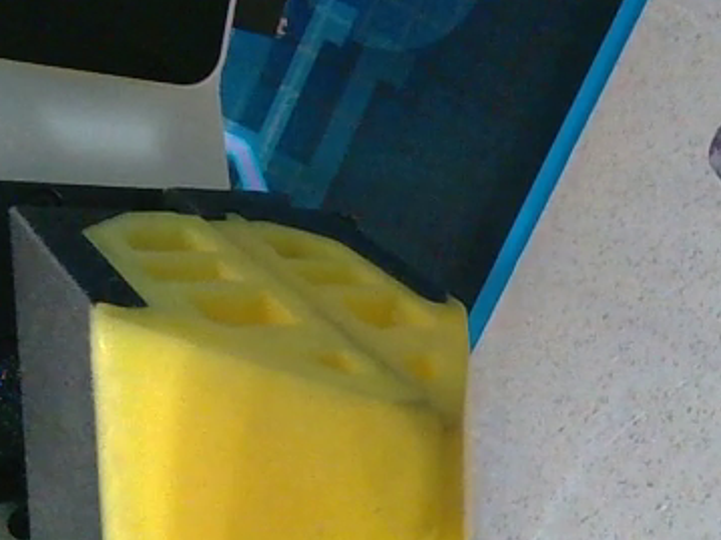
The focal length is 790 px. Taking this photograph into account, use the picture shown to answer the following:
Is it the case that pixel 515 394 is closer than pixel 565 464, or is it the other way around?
pixel 565 464

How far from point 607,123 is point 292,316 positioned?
0.601 metres

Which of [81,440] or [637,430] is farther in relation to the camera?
[637,430]

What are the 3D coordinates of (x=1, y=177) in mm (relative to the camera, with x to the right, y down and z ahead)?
(-58, -15, 138)

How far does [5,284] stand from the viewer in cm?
12.8

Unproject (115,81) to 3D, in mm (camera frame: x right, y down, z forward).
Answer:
(-40, -31, 140)

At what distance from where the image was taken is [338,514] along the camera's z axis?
7.7 centimetres

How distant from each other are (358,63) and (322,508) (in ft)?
2.243

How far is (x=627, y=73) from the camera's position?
2.117 feet

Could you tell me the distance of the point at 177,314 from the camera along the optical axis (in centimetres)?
8.6

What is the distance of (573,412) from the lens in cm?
49.2

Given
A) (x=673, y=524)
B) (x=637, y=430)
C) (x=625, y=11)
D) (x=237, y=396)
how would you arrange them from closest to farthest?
(x=237, y=396) → (x=673, y=524) → (x=637, y=430) → (x=625, y=11)

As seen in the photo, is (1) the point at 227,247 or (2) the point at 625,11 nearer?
(1) the point at 227,247

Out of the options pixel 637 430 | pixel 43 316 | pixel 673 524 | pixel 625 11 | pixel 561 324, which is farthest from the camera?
pixel 625 11

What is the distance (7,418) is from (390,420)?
8.0 centimetres

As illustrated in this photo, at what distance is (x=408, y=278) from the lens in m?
0.115

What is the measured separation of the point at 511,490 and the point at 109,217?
1.504 feet

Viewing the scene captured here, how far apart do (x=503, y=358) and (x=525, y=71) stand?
0.288 meters

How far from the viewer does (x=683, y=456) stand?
0.371 metres

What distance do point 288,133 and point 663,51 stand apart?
1.076 feet

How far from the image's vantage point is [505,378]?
24.04 inches

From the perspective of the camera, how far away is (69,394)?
0.298 feet

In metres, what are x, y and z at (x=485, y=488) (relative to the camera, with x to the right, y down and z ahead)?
(0.092, 0.161, 0.562)
